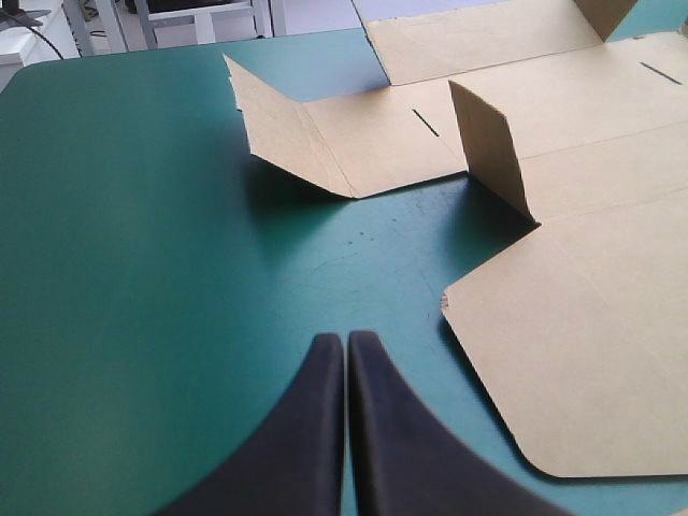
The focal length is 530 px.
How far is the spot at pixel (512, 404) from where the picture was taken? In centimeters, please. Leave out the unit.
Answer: 28.3
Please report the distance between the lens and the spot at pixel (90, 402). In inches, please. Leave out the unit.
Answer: 11.9
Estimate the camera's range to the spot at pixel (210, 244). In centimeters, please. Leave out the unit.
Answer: 39.8
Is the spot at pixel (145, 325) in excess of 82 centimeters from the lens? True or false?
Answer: false
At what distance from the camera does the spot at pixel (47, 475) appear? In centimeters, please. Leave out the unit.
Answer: 27.0
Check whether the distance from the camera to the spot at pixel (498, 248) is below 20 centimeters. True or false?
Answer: false
